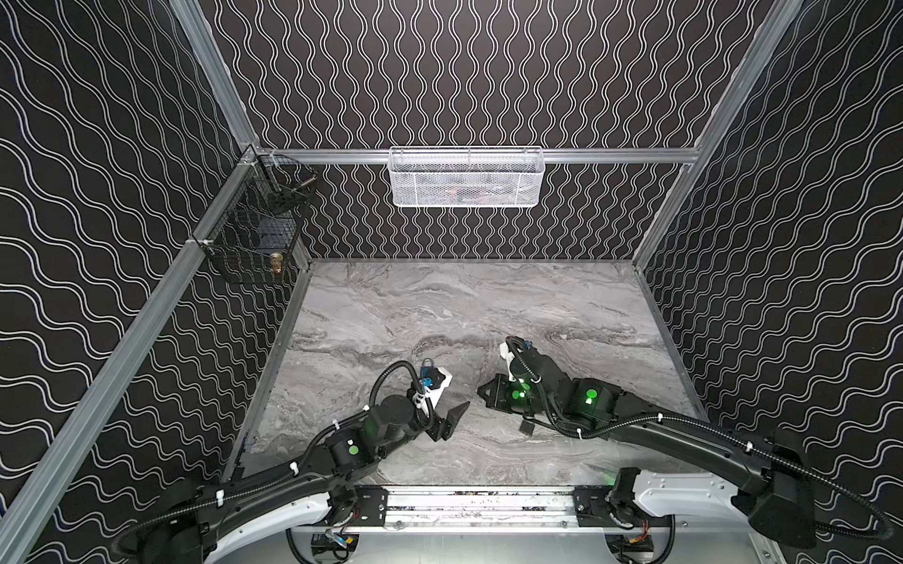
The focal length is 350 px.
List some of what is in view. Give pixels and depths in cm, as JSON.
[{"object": "aluminium base rail", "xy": [486, 509], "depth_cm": 76.9}, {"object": "black wire basket", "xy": [263, 209], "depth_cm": 101.2}, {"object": "white wire mesh basket", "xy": [443, 171], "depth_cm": 60.5}]
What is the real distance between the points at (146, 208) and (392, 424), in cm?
57.1
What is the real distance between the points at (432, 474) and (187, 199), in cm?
78.7
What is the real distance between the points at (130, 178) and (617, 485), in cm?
102.7
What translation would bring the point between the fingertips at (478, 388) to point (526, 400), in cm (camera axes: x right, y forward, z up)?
7.6, -13.0, 1.4
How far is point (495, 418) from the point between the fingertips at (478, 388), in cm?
18.2
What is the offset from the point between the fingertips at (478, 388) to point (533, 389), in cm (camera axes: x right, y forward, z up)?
7.5, -18.8, 4.8
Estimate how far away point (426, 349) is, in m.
1.01
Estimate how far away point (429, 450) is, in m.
0.84
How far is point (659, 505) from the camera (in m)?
0.60
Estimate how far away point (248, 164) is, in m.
0.89
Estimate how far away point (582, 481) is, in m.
0.80
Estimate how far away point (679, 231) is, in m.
1.05
